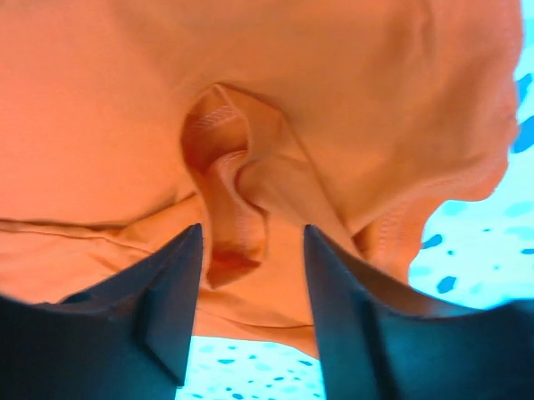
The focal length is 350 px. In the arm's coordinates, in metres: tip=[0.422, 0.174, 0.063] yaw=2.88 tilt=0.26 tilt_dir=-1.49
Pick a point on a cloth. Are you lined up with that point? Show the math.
Cloth: at (142, 105)
Spot straight below the gripper: (259, 184)
Gap right in the image: about -0.059 m
Gap up in the image: about 0.036 m
Image right, in the arm's axes = (cos(yaw), sin(yaw)) = (cos(2.88), sin(2.88)) = (-0.966, 0.259)
Image up, in the arm's axes = (-sin(yaw), cos(yaw)) = (-0.259, -0.966)
Move = gap right * image right + gap up * image up = -0.059 * (-0.966, 0.259) + 0.036 * (-0.259, -0.966) = (0.048, -0.050) m
Target = tip + move = (0.422, 0.174) + (0.048, -0.050) = (0.470, 0.124) m
Distance to move = sqrt(0.048^2 + (-0.050)^2) = 0.069 m
Lined up (within 0.02 m)? 0.069 >= 0.02, so no
